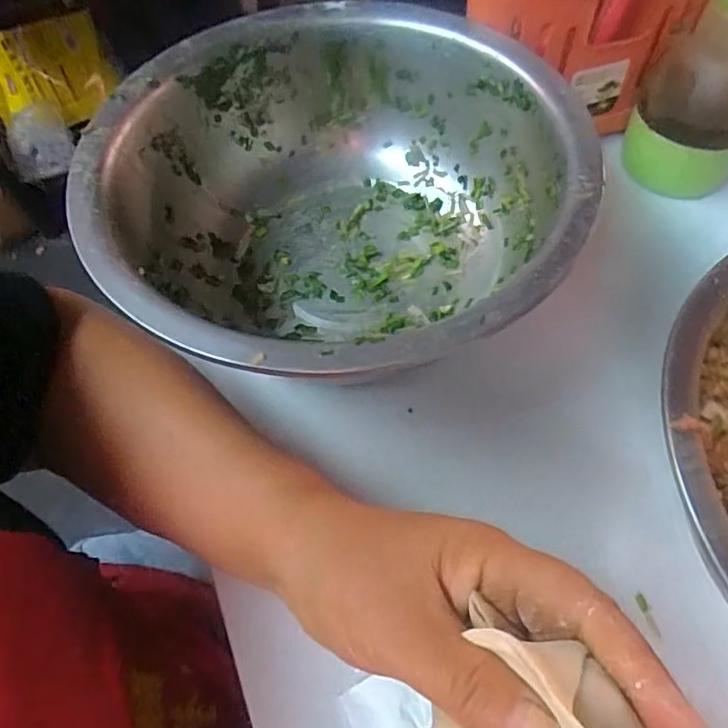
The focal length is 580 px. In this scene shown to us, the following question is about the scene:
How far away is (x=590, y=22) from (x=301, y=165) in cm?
22.3

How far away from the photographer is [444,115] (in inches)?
15.94

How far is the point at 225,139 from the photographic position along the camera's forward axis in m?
0.407

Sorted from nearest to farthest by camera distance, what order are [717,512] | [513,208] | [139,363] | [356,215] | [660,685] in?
[660,685] → [717,512] → [139,363] → [513,208] → [356,215]

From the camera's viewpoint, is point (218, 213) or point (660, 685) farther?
point (218, 213)

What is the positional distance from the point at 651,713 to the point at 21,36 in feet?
5.417

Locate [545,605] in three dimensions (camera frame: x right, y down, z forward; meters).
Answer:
(0.057, 0.076, 0.186)

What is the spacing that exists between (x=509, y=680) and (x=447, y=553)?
1.64 inches

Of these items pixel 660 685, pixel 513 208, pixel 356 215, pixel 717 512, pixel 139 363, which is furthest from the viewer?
pixel 356 215

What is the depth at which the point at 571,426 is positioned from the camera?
34.7 centimetres

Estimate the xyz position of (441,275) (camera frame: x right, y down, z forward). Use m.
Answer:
(0.054, -0.062, 0.401)

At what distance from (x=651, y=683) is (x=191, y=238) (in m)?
0.352

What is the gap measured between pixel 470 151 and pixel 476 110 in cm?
2.9

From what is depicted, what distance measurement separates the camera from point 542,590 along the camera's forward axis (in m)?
0.188

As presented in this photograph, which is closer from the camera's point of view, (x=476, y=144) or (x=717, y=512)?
(x=717, y=512)

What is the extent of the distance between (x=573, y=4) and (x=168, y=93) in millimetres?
262

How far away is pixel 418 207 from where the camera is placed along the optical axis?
431 millimetres

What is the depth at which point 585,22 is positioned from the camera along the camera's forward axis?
1.202 ft

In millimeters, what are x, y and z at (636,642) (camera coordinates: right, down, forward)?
(80, 81, 171)

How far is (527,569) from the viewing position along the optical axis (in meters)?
0.194

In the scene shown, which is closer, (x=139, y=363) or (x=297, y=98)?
(x=139, y=363)

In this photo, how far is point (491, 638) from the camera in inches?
6.76

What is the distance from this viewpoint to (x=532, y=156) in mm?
352
